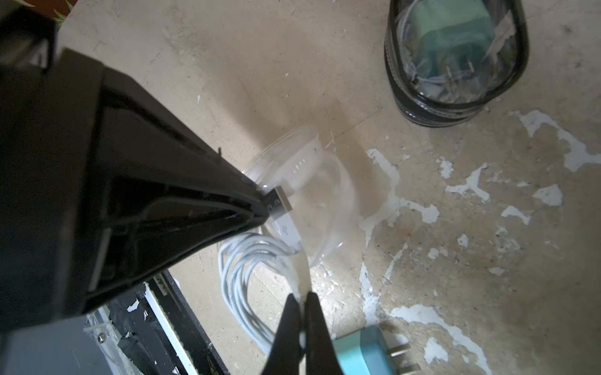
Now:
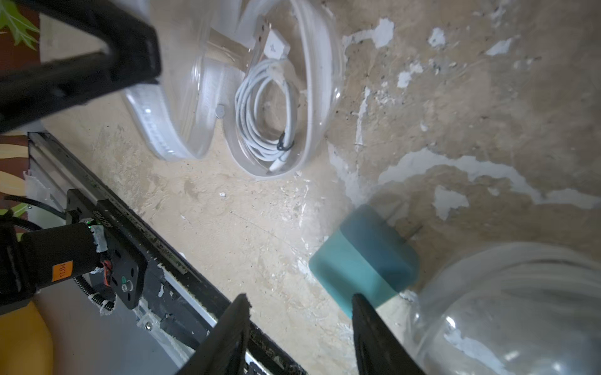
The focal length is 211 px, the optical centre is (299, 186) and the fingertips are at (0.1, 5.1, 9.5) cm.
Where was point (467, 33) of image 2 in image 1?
[481, 250]
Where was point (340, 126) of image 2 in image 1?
[377, 257]
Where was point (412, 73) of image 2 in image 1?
[440, 253]
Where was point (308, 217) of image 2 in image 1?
[324, 312]
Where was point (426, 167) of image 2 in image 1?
[428, 320]
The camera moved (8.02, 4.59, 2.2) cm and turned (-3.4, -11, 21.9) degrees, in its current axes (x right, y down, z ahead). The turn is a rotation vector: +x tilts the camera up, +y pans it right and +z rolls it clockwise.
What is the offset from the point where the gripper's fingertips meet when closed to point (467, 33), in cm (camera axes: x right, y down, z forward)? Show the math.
In image 1: (481, 250)
Lens distortion: small, but non-square pixels can throw off triangulation
Estimated depth ≈ 10.0 cm
Right of the camera ≈ 8.0 cm
Down from the camera ≈ -6.8 cm
From the fingertips = (right, down, depth) − fingertips = (8.0, -6.8, 10.0) − (0.1, 5.1, 9.5) = (7.9, -11.9, 0.5) cm
Between the fingers? no
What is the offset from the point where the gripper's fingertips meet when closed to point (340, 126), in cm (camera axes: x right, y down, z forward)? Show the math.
In image 1: (377, 257)
Lens distortion: small
Without the rotation = (377, 257) rotated by (3.4, 11, -21.9) degrees = (446, 205)
Parallax in x = 446 − 340 = 106 px
Pixels from centre = 446 − 299 = 147 px
Depth = (focal length × move right − pixels from centre × move ahead) / parallax = (211 × 8.02 − 147 × 2.2) / 106 = (1692.22 − 323.4) / 106 = 1368.82 / 106 = 12.9 cm
Right of the camera ≈ 2.5 cm
Down from the camera ≈ -3.5 cm
From the fingertips = (right, down, depth) − fingertips = (2.5, -3.5, 12.9) − (0.1, 5.1, 9.5) = (2.4, -8.6, 3.4) cm
Between the fingers? no
